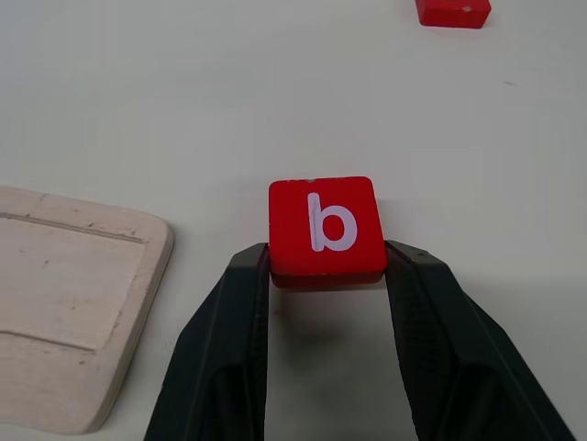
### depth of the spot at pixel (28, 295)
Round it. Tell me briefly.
It's roughly 0.11m from the lens.

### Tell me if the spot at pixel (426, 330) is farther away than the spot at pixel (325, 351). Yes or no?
no

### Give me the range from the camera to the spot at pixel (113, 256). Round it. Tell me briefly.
Somewhere near 0.12m.

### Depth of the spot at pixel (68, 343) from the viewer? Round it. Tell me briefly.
0.10m or so.

